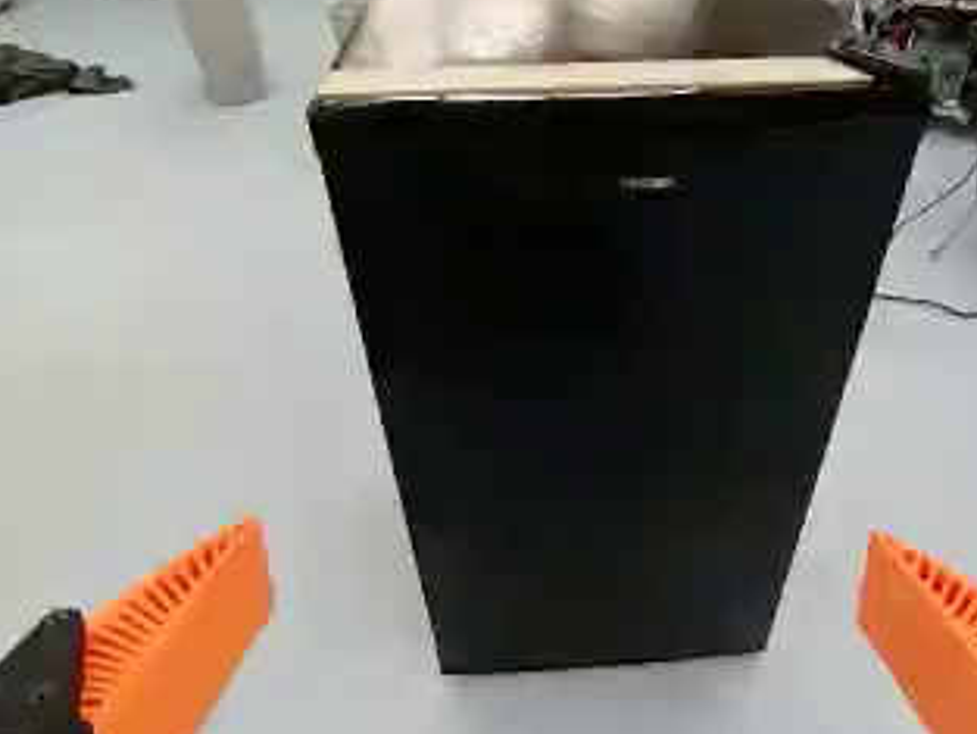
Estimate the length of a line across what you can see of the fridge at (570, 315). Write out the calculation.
True size: about 45.7 cm
Edges: (359, 327), (873, 299)
Size in the image = sqrt((873 - 359)^2 + (327 - 299)^2) = 515 px
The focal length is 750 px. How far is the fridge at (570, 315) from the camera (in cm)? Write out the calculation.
Depth = focal length * true size / size in the image = 750 * 45.7 / 515 = 66.6 cm
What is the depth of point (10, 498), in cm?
128.6
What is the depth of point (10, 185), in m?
2.230
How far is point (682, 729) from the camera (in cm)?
97.9
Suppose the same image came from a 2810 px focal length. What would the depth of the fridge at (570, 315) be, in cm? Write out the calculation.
Depth = focal length * true size / size in the image = 2810 * 45.7 / 515 = 249.4 cm
